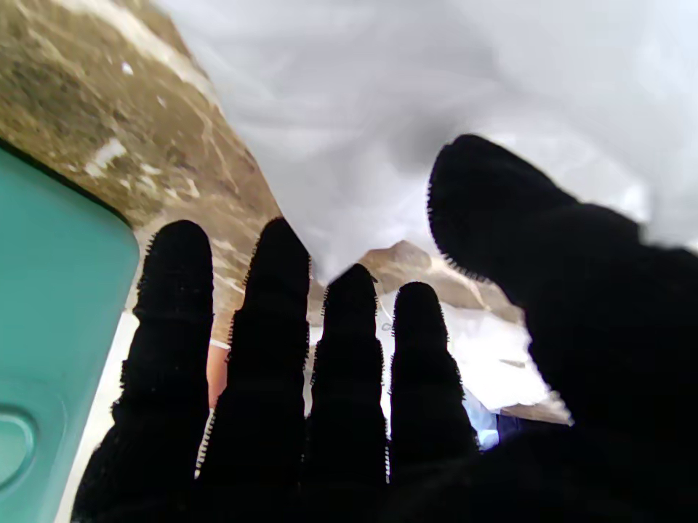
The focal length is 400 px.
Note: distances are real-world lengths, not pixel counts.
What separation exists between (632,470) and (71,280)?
197mm

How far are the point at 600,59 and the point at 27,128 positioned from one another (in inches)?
7.17

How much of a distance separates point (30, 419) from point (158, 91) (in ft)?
0.436

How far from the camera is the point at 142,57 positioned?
10.1cm

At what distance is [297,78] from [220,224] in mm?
112

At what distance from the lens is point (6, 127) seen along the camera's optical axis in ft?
0.472

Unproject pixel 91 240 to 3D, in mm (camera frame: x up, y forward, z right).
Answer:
(10, 180, -119)

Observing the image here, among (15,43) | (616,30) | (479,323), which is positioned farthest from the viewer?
(479,323)

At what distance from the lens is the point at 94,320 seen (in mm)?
177

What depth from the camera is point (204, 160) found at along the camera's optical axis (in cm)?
14.2

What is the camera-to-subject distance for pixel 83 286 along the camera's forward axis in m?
0.174

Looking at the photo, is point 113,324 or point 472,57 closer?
point 472,57

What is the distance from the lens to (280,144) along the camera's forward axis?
4.54 inches

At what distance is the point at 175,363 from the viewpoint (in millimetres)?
92

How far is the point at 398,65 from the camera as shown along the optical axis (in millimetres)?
92

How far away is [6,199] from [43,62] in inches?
2.67

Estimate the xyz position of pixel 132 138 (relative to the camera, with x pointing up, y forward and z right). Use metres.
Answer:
(0.043, 0.137, -0.076)

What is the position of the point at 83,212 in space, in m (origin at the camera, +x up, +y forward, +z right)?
(0.022, 0.178, -0.122)

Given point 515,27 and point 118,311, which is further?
point 118,311

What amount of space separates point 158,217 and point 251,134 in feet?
0.359

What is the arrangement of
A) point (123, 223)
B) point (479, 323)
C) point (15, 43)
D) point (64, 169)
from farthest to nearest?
point (479, 323)
point (123, 223)
point (64, 169)
point (15, 43)

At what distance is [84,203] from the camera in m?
0.179

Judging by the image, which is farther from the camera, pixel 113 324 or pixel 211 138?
pixel 113 324
